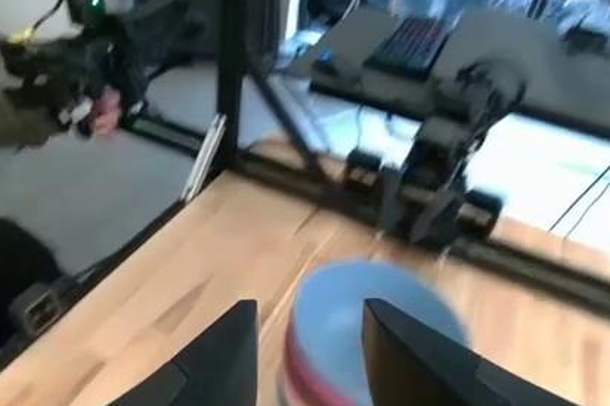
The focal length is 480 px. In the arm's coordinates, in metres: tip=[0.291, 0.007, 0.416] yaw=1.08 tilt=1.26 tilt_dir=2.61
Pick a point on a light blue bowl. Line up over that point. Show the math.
Light blue bowl: at (344, 282)
Spot straight below the gripper: below the image
Error right in the image ≈ 0.085 m
Error up in the image ≈ 0.239 m
Image right, in the arm's axes = (cos(yaw), sin(yaw)) = (cos(1.08), sin(1.08)) = (0.471, 0.882)
Image up, in the arm's axes = (-sin(yaw), cos(yaw)) = (-0.882, 0.471)
Move = error right · image right + error up · image up = 0.085 · (0.471, 0.882) + 0.239 · (-0.882, 0.471) = (-0.171, 0.188) m
Target = tip + move = (0.291, 0.007) + (-0.171, 0.188) = (0.120, 0.195) m
Length of the move = √((-0.171)² + 0.188²) = 0.254 m
Lined up already (within 0.02 m)? 0.254 ≥ 0.02, so no
